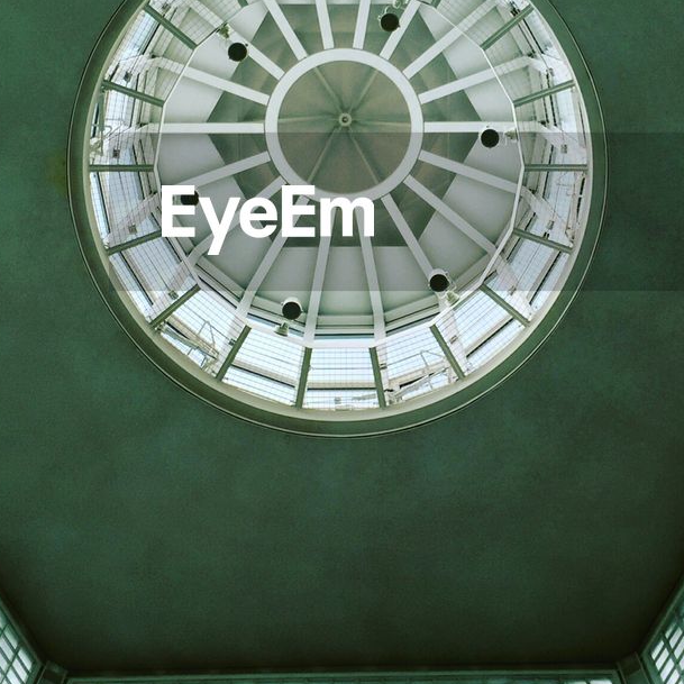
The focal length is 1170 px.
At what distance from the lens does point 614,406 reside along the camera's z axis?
56.2ft

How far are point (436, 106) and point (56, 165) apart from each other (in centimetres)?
669

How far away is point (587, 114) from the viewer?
52.1 ft

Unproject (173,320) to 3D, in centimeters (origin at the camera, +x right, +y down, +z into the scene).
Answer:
(-259, -34, 1804)

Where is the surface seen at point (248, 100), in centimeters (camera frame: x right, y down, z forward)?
(-154, -398, 1897)

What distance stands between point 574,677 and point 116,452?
7519 millimetres

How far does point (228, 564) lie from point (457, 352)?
15.6 ft

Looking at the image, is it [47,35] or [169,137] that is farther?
[169,137]

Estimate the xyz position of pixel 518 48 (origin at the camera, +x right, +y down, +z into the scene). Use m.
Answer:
(2.82, -4.67, 18.32)

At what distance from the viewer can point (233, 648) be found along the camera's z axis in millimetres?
18019

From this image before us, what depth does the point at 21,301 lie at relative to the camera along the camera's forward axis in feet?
54.3

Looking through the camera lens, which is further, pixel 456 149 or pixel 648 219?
pixel 456 149

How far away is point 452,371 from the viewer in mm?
18032

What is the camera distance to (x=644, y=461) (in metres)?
17.3

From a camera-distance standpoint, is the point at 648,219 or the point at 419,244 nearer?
the point at 648,219

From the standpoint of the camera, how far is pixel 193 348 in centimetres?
1814

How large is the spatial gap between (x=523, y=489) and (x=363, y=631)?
3218 mm

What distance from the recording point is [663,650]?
17.5 m

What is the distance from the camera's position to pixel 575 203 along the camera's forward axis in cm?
1706

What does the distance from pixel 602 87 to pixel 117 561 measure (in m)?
9.76

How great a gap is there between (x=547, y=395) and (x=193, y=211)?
21.6ft
